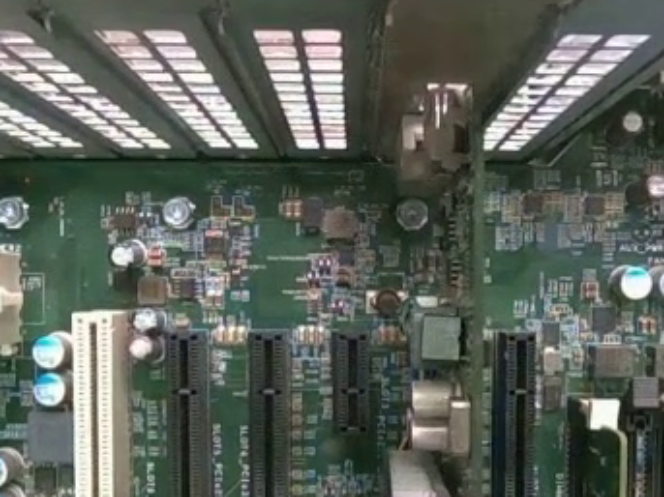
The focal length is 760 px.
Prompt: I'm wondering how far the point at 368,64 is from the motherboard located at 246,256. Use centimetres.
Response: 8.7cm

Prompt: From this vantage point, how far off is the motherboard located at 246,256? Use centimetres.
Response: 19.4cm

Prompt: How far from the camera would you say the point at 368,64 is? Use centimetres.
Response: 11.7cm

